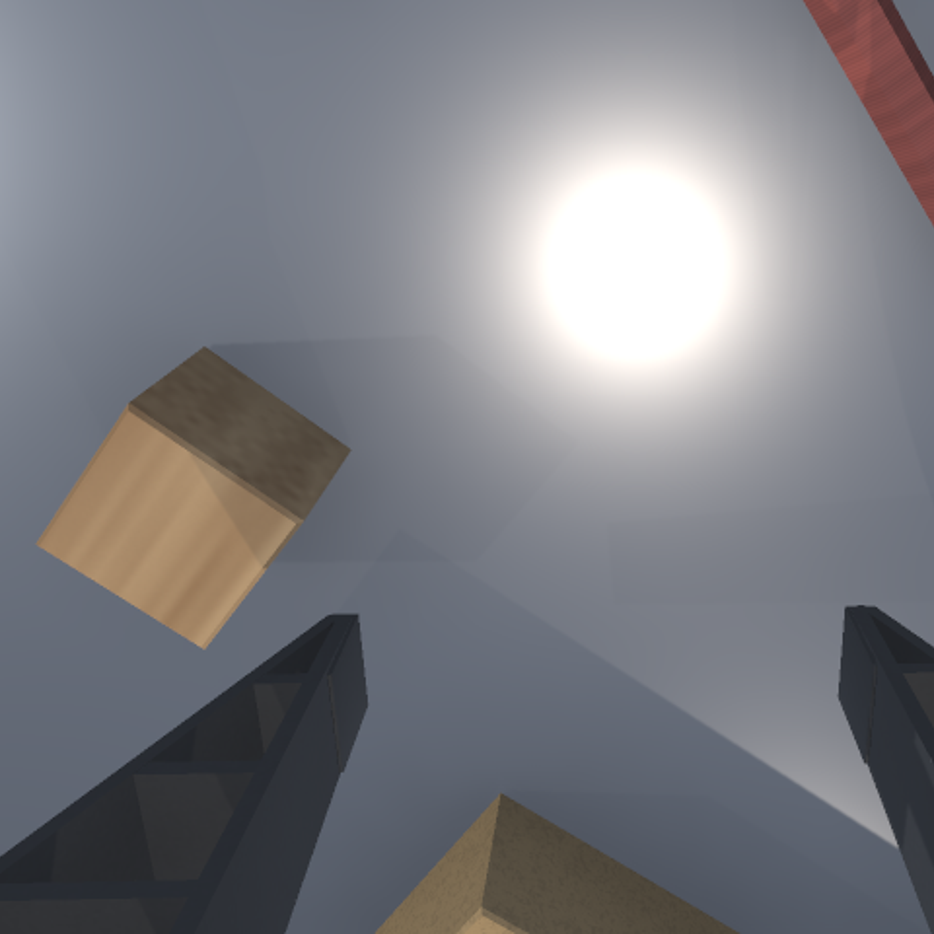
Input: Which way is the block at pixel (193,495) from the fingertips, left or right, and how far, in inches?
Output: I'd say 2.5 inches left.
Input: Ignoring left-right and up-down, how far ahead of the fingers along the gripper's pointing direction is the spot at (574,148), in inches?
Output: Approximately 1.1 inches.
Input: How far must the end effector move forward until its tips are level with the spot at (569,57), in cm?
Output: 2.6 centimetres from the fingertips.
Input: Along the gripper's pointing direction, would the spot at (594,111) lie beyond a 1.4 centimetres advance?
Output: Yes
